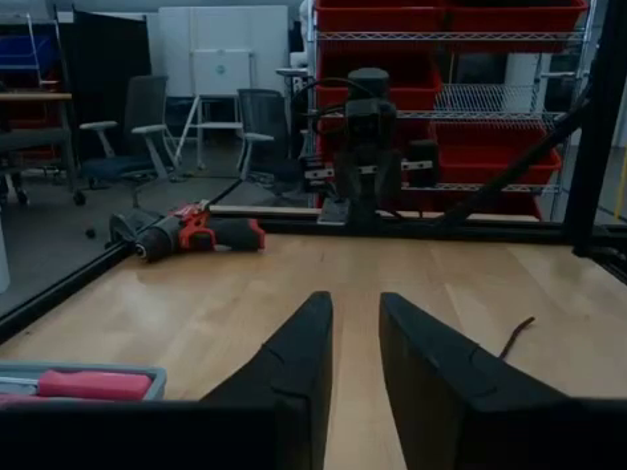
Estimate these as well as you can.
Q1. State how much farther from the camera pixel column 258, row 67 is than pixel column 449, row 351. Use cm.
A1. 511.4 cm

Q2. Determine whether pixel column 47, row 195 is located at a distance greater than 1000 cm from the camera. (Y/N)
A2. N

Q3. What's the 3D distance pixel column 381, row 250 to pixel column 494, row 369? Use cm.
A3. 64.1 cm

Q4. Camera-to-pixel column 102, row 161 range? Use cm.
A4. 312.7 cm

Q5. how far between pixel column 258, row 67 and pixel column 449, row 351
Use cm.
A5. 554.9 cm

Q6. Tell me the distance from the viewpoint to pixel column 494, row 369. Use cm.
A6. 6.6 cm

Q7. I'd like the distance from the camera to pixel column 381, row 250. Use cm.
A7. 70.2 cm

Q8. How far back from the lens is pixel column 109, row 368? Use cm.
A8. 36.2 cm

